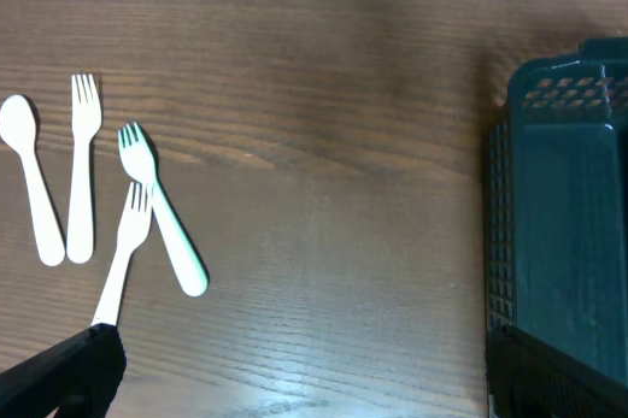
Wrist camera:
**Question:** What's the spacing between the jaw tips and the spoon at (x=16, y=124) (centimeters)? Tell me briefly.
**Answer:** About 37.7 centimeters from the spoon.

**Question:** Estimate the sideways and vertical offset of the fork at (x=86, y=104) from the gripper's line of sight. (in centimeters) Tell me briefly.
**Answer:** 19.1 centimeters left and 0.3 centimeters up, roughly.

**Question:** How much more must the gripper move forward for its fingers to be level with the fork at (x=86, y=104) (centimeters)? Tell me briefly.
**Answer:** 28.2 centimeters more.

